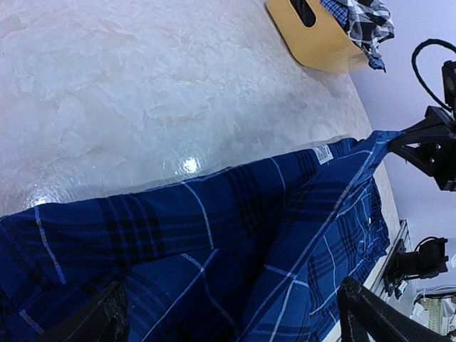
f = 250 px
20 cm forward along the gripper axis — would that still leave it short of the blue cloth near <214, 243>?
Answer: no
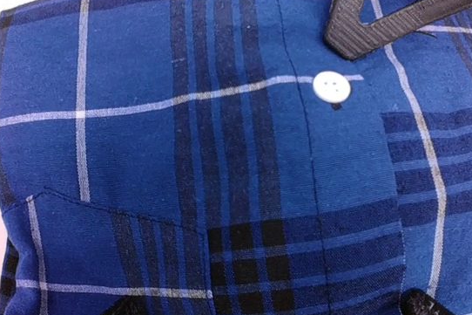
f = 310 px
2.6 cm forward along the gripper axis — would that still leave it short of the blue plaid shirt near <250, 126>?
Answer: yes
